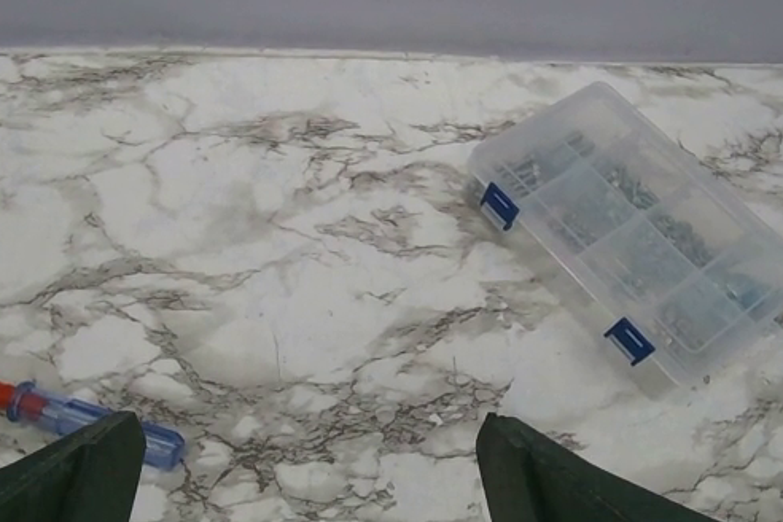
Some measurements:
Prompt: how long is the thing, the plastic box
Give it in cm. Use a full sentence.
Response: At its longest, the plastic box measures roughly 19.7 centimeters.

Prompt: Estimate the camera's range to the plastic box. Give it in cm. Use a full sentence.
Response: The depth of the plastic box is 39.7 centimeters.

